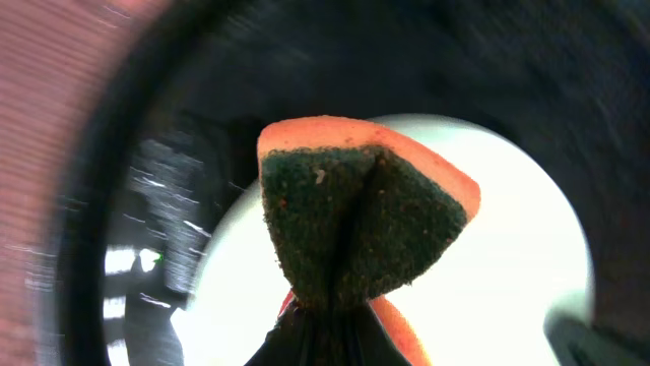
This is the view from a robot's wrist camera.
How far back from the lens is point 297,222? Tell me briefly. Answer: Depth: 3 inches.
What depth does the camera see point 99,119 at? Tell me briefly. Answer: Close to 5 inches.
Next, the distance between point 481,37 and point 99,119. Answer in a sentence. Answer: It's about 7 inches.
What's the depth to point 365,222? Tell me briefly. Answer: 3 inches, roughly.
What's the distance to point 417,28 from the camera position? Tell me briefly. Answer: 6 inches, roughly.
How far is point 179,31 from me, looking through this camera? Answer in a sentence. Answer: The depth is 5 inches.
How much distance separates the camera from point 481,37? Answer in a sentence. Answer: It's roughly 6 inches from the lens.
